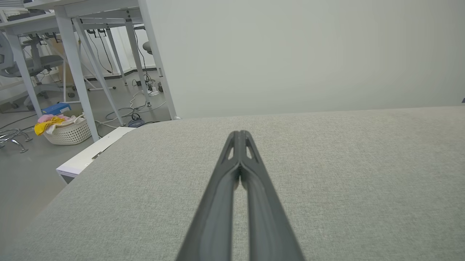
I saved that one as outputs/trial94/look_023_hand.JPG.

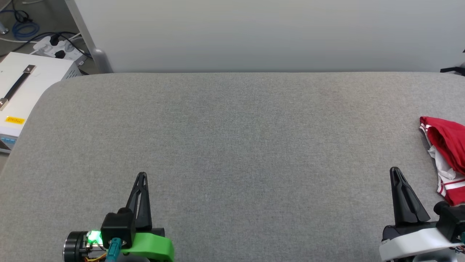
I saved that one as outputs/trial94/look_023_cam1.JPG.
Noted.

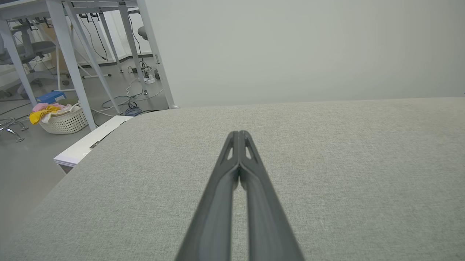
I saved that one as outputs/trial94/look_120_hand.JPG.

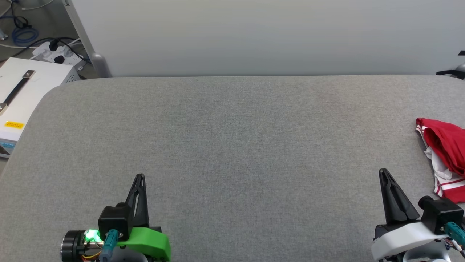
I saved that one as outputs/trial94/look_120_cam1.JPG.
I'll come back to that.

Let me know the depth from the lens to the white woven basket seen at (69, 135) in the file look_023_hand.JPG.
1.109 m

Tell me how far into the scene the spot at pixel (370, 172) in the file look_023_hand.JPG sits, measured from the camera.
0.258 m

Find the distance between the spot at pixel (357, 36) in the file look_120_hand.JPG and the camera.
0.542 m

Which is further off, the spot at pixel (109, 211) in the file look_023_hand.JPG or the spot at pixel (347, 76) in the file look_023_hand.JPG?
The spot at pixel (347, 76) in the file look_023_hand.JPG

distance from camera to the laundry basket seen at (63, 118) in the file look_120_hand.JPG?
1.077 m

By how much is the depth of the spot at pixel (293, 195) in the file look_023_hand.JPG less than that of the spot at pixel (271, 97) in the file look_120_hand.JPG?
0.458 m

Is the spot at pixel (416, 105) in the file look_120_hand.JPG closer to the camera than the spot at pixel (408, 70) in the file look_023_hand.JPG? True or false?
True

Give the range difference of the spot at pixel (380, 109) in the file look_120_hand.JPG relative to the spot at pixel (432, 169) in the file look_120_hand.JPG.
0.150 m

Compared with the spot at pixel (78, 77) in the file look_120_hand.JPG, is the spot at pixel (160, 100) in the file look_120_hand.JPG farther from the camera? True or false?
True

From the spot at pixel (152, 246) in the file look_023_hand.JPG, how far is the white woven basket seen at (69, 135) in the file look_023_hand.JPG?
1.321 m

